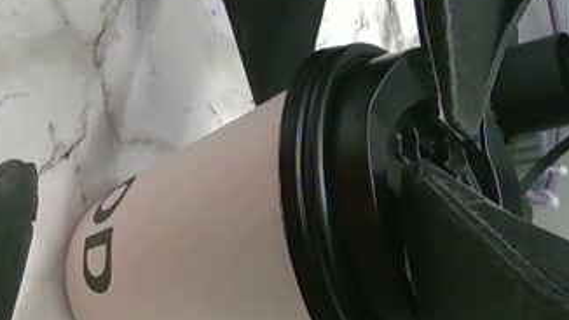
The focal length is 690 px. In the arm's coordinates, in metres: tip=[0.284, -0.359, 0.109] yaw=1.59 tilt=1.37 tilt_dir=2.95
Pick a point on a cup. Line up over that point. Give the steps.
Cup: pixel (245, 259)
Where the gripper would land: (8, 240)
Gap right in the image: about 0.013 m
Gap up in the image: about -0.015 m
Image right, in the arm's axes = (cos(yaw), sin(yaw)) = (cos(1.59), sin(1.59)) = (-0.019, 1.000)
Image up, in the arm's axes = (-sin(yaw), cos(yaw)) = (-1.000, -0.019)
Move = gap right * image right + gap up * image up = 0.013 * (-0.019, 1.000) + (-0.015) * (-1.000, -0.019) = (0.015, 0.013) m
Target = tip + move = (0.284, -0.359) + (0.015, 0.013) = (0.299, -0.346) m
Distance to move = sqrt(0.015^2 + 0.013^2) = 0.01985 m
Lined up already (within 0.02 m)? 0.01985 < 0.02, so yes
